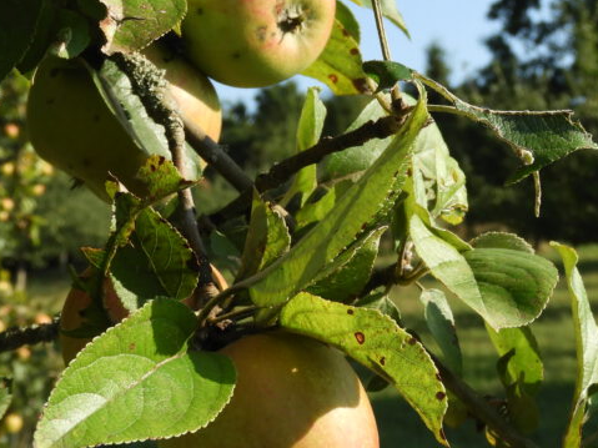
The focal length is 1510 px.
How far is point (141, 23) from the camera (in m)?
0.523
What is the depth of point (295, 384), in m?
0.518
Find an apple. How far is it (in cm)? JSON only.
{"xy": [277, 446], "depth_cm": 51.7}
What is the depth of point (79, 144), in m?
0.596
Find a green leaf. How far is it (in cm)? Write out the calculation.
Pixel: (338, 221)
Edges: (265, 305), (426, 116)
Size in pixels = √((426 - 265)² + (305 - 116)²) = 248 px
Physical size ≈ 7.5 cm
Distance from the camera = focal length · physical size / size in pixels = 1510 · 7.5 / 248 = 45.7 cm
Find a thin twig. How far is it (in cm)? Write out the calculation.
Pixel: (177, 146)
Edges: (139, 55), (211, 285)
Size in pixels = √((211 - 139)² + (285 - 55)²) = 241 px
Physical size ≈ 8.6 cm
Distance from the camera = focal length · physical size / size in pixels = 1510 · 8.6 / 241 = 53.9 cm
